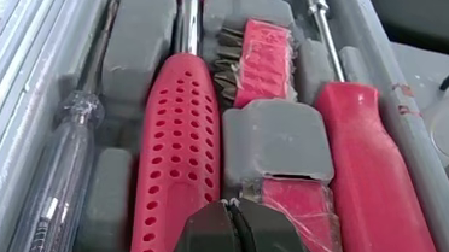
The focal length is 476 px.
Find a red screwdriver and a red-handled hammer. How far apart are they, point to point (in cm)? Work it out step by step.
Red screwdriver: at (377, 205), depth: about 11.6 cm
Red-handled hammer: at (181, 150), depth: about 11.9 cm
Offset in the image plane: about 5.0 cm
Depth offset = 11.9 - 11.6 = 0.3 cm
Straight-line distance = sqrt(offset in the image plane^2 + depth offset^2) = sqrt(5.0^2 + 0.3^2) = 5.0 cm
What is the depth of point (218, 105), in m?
0.14
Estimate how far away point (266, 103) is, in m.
0.14
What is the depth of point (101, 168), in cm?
12.1
